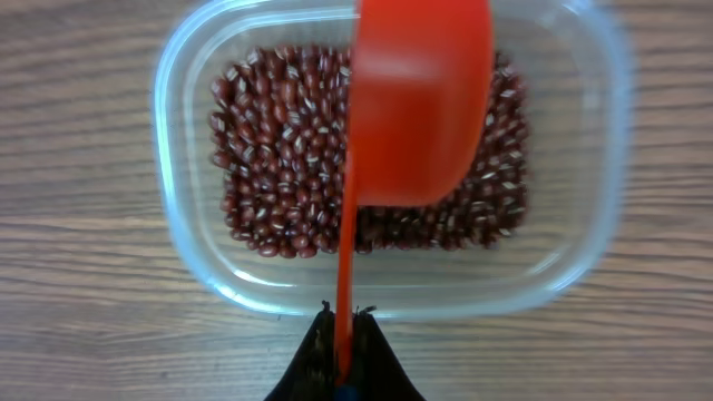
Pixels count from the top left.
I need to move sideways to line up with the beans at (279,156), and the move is 1.3in to the left.
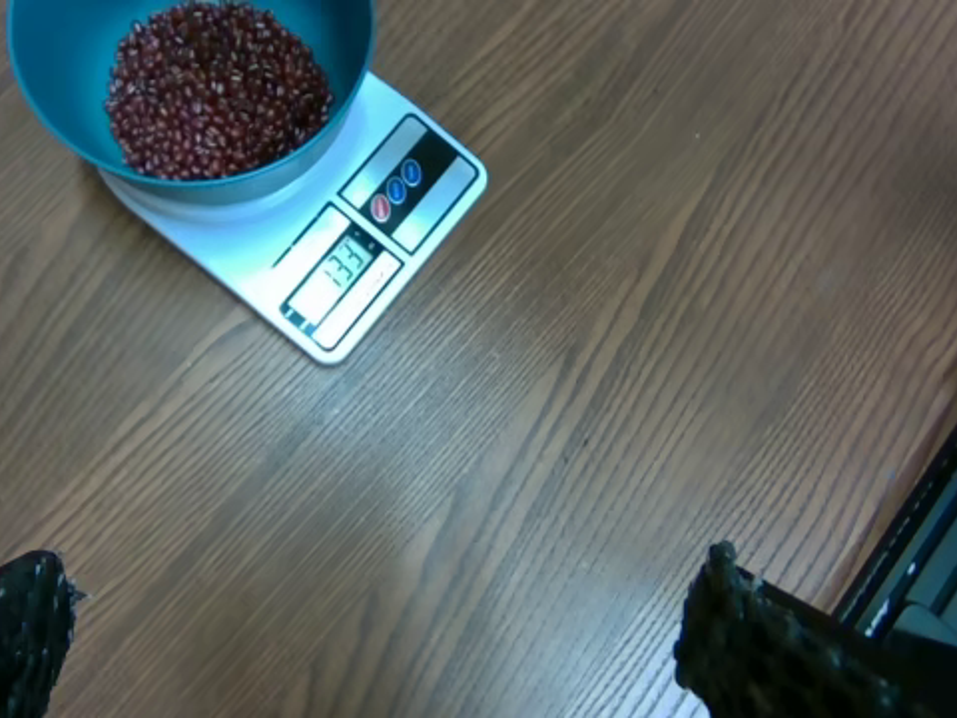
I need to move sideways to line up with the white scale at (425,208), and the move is 0.9in to the right.
